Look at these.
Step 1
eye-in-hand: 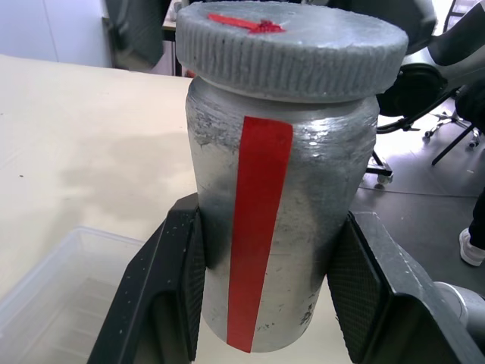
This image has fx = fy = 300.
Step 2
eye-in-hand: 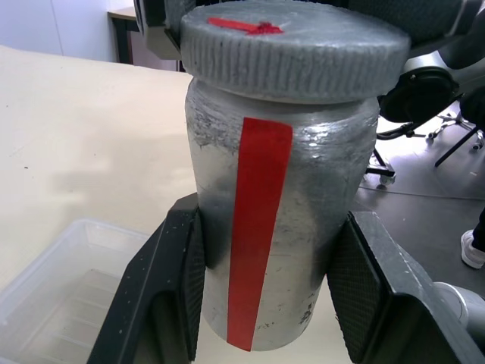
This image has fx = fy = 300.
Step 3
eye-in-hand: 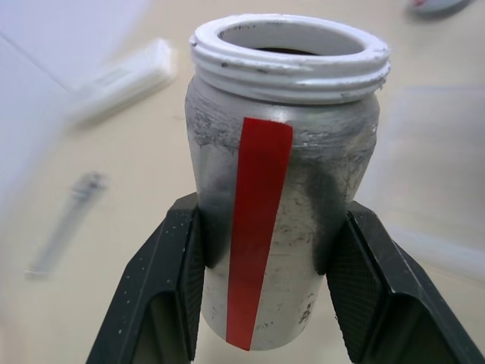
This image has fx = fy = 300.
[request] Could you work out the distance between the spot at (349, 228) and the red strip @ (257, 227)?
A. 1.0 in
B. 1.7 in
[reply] A
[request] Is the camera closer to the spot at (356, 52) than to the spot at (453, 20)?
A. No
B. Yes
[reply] B
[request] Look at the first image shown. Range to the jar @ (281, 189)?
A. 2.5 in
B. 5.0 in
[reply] A
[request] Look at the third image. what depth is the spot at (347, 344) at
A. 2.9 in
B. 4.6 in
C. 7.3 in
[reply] A
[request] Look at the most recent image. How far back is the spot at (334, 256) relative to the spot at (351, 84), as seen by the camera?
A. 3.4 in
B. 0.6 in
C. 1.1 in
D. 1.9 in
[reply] C
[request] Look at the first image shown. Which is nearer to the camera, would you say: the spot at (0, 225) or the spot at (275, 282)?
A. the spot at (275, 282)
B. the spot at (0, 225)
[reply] A
